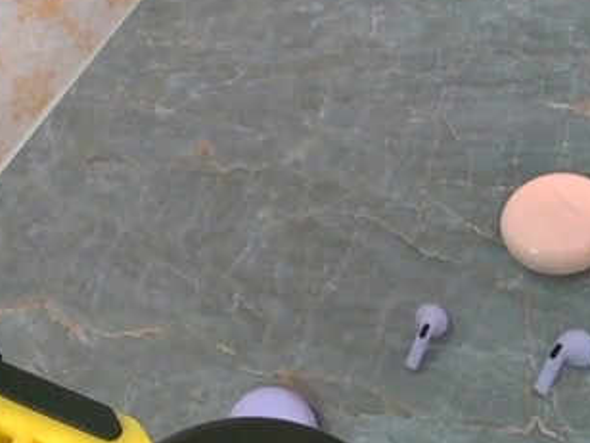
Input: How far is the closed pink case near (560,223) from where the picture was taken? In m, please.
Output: About 0.361 meters from the camera.
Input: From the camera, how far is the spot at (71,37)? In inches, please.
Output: Roughly 27.1 inches from the viewpoint.
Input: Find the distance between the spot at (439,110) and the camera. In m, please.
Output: It's 0.443 meters away.
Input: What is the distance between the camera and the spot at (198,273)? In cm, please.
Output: Depth: 46.2 centimeters.
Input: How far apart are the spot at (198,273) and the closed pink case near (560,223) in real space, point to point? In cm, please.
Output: Estimated: 20.8 centimeters.
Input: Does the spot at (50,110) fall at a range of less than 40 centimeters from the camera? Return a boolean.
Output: false
